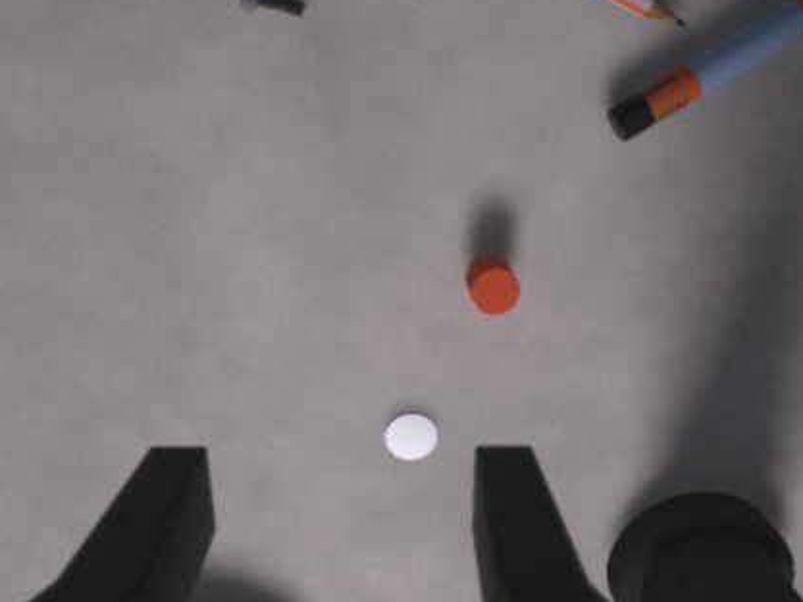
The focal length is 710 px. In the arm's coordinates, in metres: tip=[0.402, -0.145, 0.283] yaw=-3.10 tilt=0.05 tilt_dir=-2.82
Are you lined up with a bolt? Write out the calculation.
Bolt: pixel (268, 0)
Spot straight below the gripper: (356, 210)
Gap right in the picture ≈ -0.030 m
Gap up in the picture ≈ 0.082 m
Picture right, in the arm's axes = (cos(yaw), sin(yaw)) = (cos(-3.10), sin(-3.10)) = (-0.999, -0.042)
Picture up, in the arm's axes = (-sin(yaw), cos(yaw)) = (0.042, -0.999)
Move = gap right × picture right + gap up × picture up = -0.030 × (-0.999, -0.042) + 0.082 × (0.042, -0.999) = (0.033, -0.081) m
New position = tip + move = (0.402, -0.145) + (0.033, -0.081) = (0.435, -0.226) m
Length of the move = √(0.033² + (-0.081)²) = 0.087 m
Lined up (within 0.02 m)? 0.087 ≥ 0.02, so no
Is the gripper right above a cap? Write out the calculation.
Cap: pixel (492, 285)
Spot straight below the gripper: (356, 210)
Gap right in the picture ≈ 0.056 m
Gap up in the picture ≈ -0.028 m
Picture right, in the arm's axes = (cos(yaw), sin(yaw)) = (cos(-3.10), sin(-3.10)) = (-0.999, -0.042)
Picture up, in the arm's axes = (-sin(yaw), cos(yaw)) = (0.042, -0.999)
Move = gap right × picture right + gap up × picture up = 0.056 × (-0.999, -0.042) + (-0.028) × (0.042, -0.999) = (-0.057, 0.026) m
New position = tip + move = (0.402, -0.145) + (-0.057, 0.026) = (0.345, -0.119) m
Length of the move = √((-0.057)² + 0.026²) = 0.063 m
Lined up (within 0.02 m)? 0.063 ≥ 0.02, so no
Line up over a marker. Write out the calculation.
Marker: pixel (755, 41)
Spot straight below the gripper: (356, 210)
Gap right in the picture ≈ 0.155 m
Gap up in the picture ≈ 0.067 m
Picture right, in the arm's axes = (cos(yaw), sin(yaw)) = (cos(-3.10), sin(-3.10)) = (-0.999, -0.042)
Picture up, in the arm's axes = (-sin(yaw), cos(yaw)) = (0.042, -0.999)
Move = gap right × picture right + gap up × picture up = 0.155 × (-0.999, -0.042) + 0.067 × (0.042, -0.999) = (-0.152, -0.073) m
New position = tip + move = (0.402, -0.145) + (-0.152, -0.073) = (0.250, -0.218) m
Length of the move = √((-0.152)² + (-0.073)²) = 0.169 m
Lined up to begin with (within 0.02 m)? 0.169 ≥ 0.02, so no
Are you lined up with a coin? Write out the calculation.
Coin: pixel (411, 435)
Spot straight below the gripper: (356, 210)
Gap right in the picture ≈ 0.023 m
Gap up in the picture ≈ -0.109 m
Picture right, in the arm's axes = (cos(yaw), sin(yaw)) = (cos(-3.10), sin(-3.10)) = (-0.999, -0.042)
Picture up, in the arm's axes = (-sin(yaw), cos(yaw)) = (0.042, -0.999)
Move = gap right × picture right + gap up × picture up = 0.023 × (-0.999, -0.042) + (-0.109) × (0.042, -0.999) = (-0.028, 0.108) m
New position = tip + move = (0.402, -0.145) + (-0.028, 0.108) = (0.374, -0.037) m
Length of the move = √((-0.028)² + 0.108²) = 0.112 m
Lined up (within 0.02 m)? 0.112 ≥ 0.02, so no
